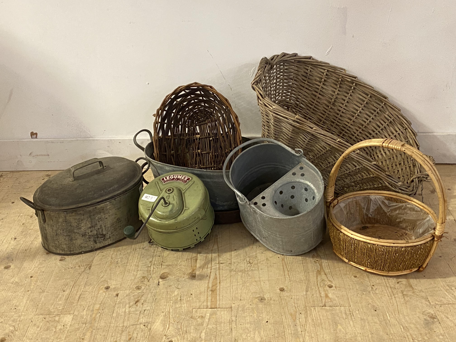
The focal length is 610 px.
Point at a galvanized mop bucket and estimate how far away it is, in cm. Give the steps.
Pixel: (278, 196)
Endpoints: (247, 141), (308, 250)
Apparent span = √((308 - 247)² + (250 - 141)²) = 125 px
Actual span ≈ 37.9 cm
Distance = focal length · actual span / apparent span = 610 · 37.9 / 125 = 185.0 cm
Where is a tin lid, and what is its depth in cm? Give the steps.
Pixel: (88, 183)
Endpoints: (33, 200), (140, 168)
Apparent span = √((140 - 33)² + (200 - 168)²) = 112 px
Actual span ≈ 34.7 cm
Distance = focal length · actual span / apparent span = 610 · 34.7 / 112 = 189.0 cm
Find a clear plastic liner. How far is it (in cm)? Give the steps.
Pixel: (384, 218)
Endpoints: (333, 209), (435, 225)
Apparent span = √((435 - 333)² + (225 - 209)²) = 103 px
Actual span ≈ 32.1 cm
Distance = focal length · actual span / apparent span = 610 · 32.1 / 103 = 190.1 cm
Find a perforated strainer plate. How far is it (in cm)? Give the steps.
Pixel: (288, 195)
Endpoints: (258, 208), (312, 184)
Apparent span = √((312 - 258)² + (208 - 184)²) = 59 px
Actual span ≈ 17.9 cm
Distance = focal length · actual span / apparent span = 610 · 17.9 / 59 = 185.1 cm
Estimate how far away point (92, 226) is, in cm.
186.0
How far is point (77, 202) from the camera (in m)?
1.812
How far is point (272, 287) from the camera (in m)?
1.729
